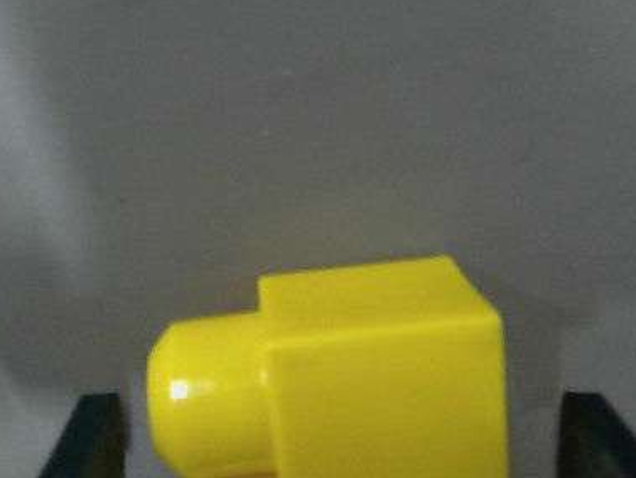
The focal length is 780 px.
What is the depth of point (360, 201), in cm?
15.2
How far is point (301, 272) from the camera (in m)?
0.152
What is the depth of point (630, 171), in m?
0.155
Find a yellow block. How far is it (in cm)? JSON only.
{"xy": [355, 394], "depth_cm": 12.4}
